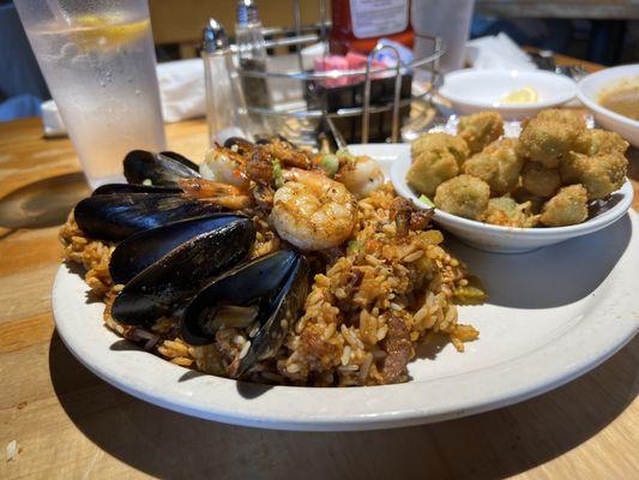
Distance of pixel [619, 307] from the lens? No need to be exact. 0.29 m
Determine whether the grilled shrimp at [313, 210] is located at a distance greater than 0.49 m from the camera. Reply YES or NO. NO
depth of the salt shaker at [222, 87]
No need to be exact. 0.53 m
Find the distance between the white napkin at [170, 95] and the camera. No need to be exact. 0.59 m
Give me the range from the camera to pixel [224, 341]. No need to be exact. 0.28 m
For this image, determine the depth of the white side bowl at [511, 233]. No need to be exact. 0.33 m
